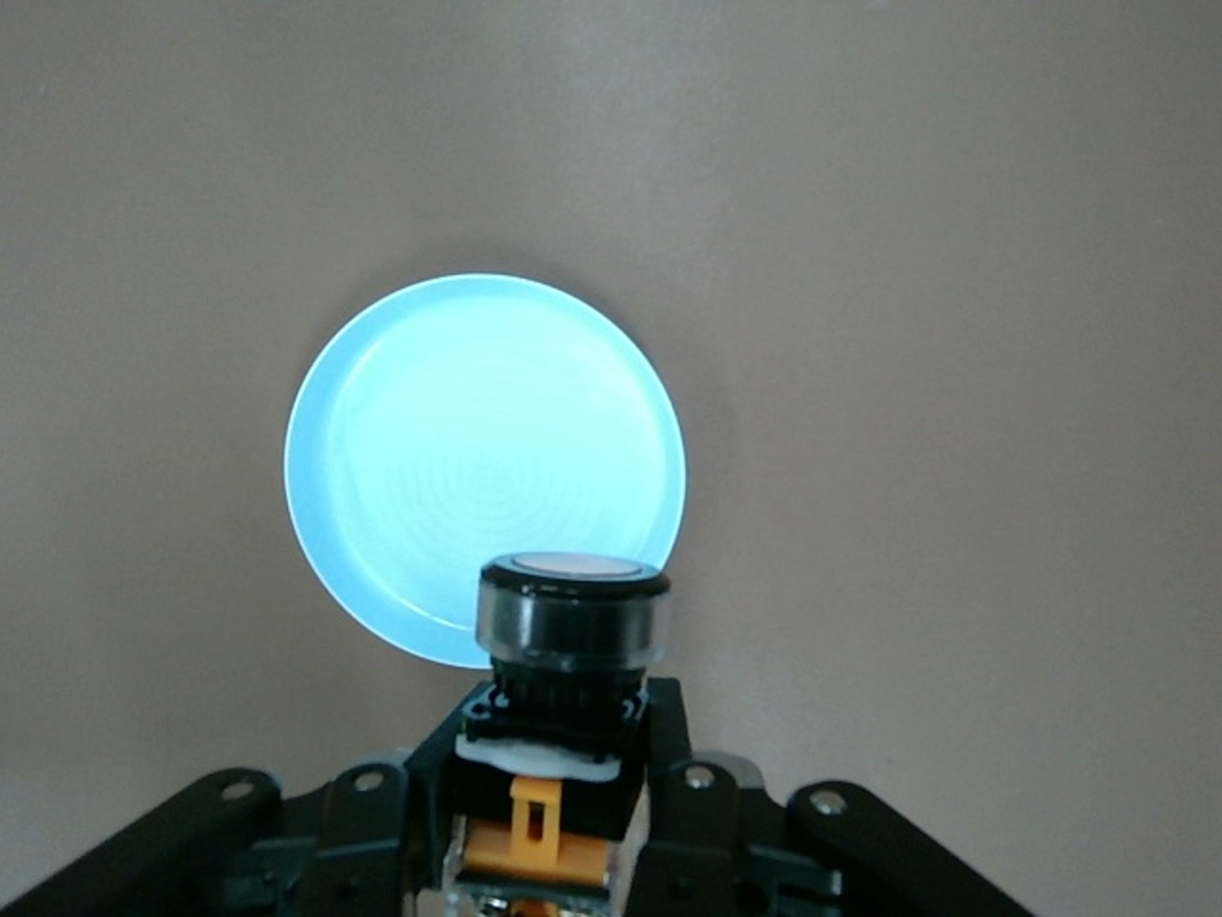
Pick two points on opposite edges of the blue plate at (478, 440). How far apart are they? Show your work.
Physical span: about 18.5 cm
Opposite edges: (305, 556), (647, 361)
Span in pixels = sqrt((647 - 305)^2 + (556 - 361)^2) = 394 px
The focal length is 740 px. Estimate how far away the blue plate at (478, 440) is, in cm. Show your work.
Distance from the camera = focal length * physical span / span in pixels = 740 * 18.5 / 394 = 34.7 cm
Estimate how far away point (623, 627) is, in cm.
12.7
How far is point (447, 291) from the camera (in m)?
0.334
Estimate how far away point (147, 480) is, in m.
0.361
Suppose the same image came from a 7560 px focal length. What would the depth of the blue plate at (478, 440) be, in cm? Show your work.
Distance from the camera = focal length * physical span / span in pixels = 7560 * 18.5 / 394 = 355.0 cm
